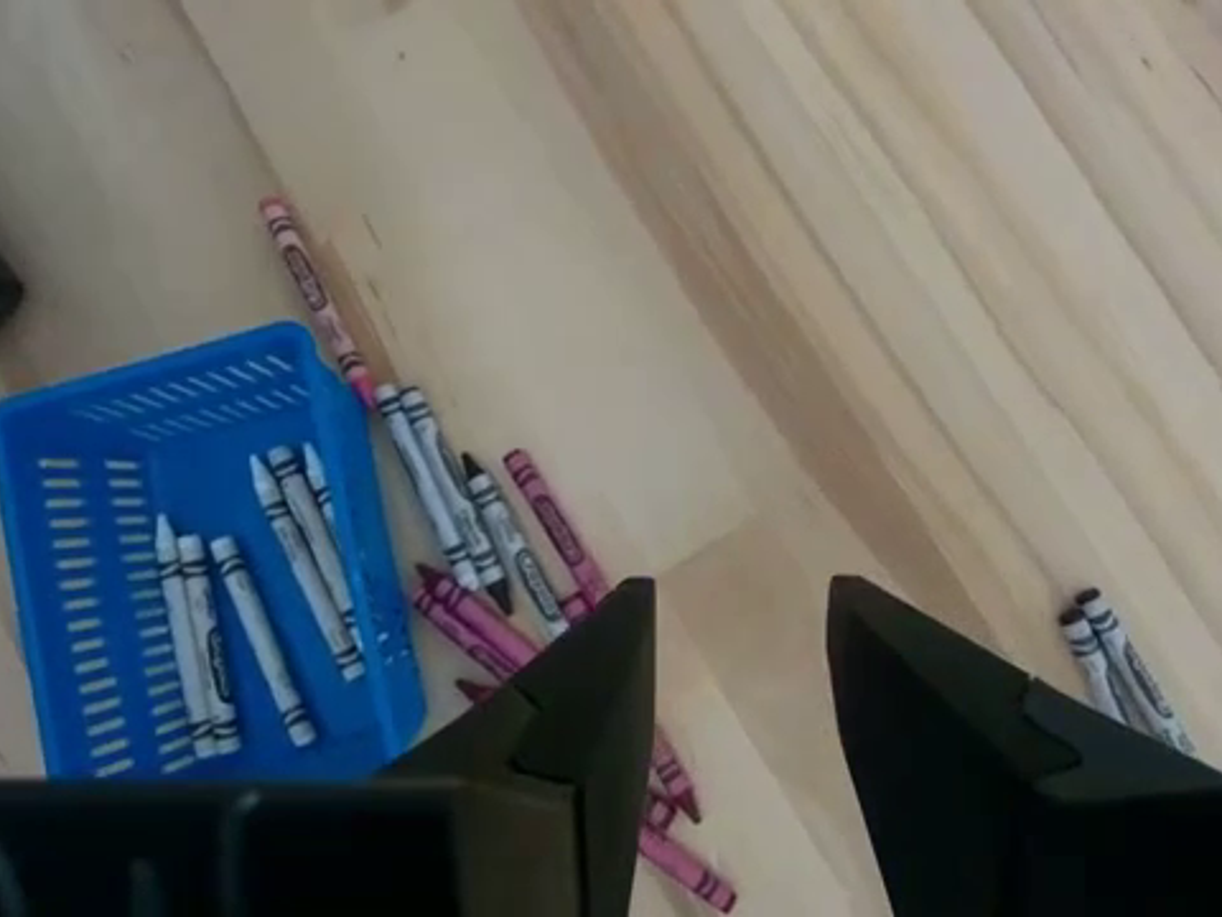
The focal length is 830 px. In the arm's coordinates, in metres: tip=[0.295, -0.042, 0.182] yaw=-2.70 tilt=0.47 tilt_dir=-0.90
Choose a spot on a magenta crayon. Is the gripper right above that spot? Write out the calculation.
Magenta crayon: pixel (520, 467)
Where the gripper would land: (758, 569)
Error right in the picture ~ -0.086 m
Error up in the picture ~ 0.036 m
Picture right, in the arm's axes = (cos(yaw), sin(yaw)) = (cos(-2.70), sin(-2.70)) = (-0.904, -0.427)
Picture up, in the arm's axes = (-sin(yaw), cos(yaw)) = (0.427, -0.904)
Move = error right * picture right + error up * picture up = -0.086 * (-0.904, -0.427) + 0.036 * (0.427, -0.904) = (0.093, 0.004) m
Target = tip + move = (0.295, -0.042) + (0.093, 0.004) = (0.388, -0.038) m
Distance to move = sqrt(0.093**2 + 0.004**2) = 0.093 m
Lined up (within 0.02 m)? 0.093 >= 0.02, so no
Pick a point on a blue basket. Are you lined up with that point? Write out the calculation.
Blue basket: pixel (120, 447)
Where the gripper would land: (758, 569)
Error right in the picture ~ -0.230 m
Error up in the picture ~ 0.042 m
Picture right, in the arm's axes = (cos(yaw), sin(yaw)) = (cos(-2.70), sin(-2.70)) = (-0.904, -0.427)
Picture up, in the arm's axes = (-sin(yaw), cos(yaw)) = (0.427, -0.904)
Move = error right * picture right + error up * picture up = -0.230 * (-0.904, -0.427) + 0.042 * (0.427, -0.904) = (0.226, 0.060) m
Target = tip + move = (0.295, -0.042) + (0.226, 0.060) = (0.521, 0.018) m
Distance to move = sqrt(0.226**2 + 0.060**2) = 0.234 m
Lined up (within 0.02 m)? 0.234 >= 0.02, so no
